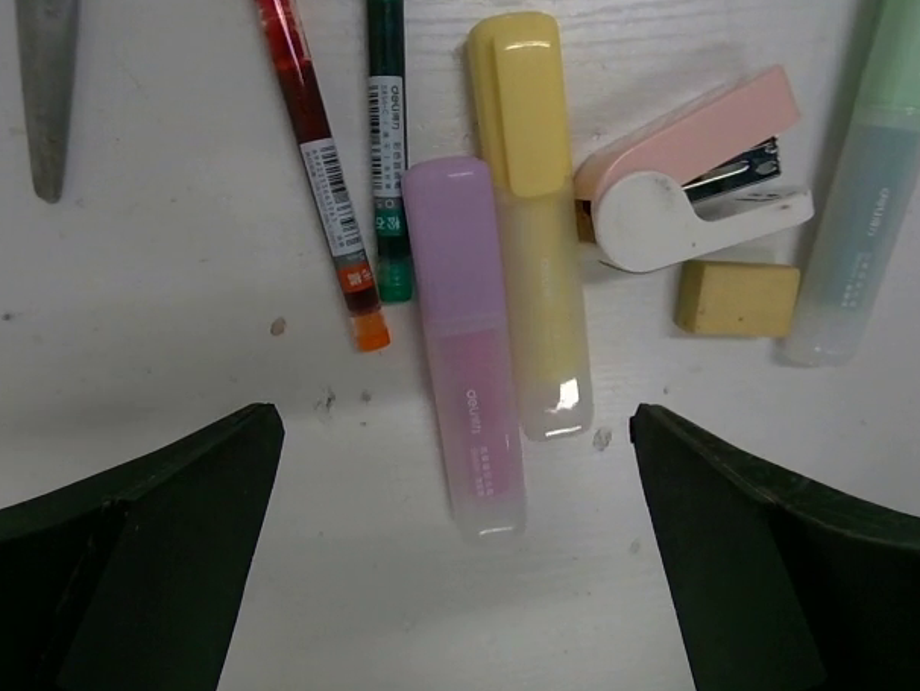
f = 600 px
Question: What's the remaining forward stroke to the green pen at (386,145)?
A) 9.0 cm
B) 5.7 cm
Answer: B

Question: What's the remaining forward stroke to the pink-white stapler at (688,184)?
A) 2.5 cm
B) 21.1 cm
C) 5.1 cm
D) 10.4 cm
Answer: C

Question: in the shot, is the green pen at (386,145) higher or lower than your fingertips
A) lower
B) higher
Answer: B

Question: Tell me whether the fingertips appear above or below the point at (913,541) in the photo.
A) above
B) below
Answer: A

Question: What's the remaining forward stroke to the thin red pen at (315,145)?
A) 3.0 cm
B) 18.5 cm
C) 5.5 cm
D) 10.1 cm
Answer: C

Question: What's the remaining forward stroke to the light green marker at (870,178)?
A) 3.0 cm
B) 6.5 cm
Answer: B

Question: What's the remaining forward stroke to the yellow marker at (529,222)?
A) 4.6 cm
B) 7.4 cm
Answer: A

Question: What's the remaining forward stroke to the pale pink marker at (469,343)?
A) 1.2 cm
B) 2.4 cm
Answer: B

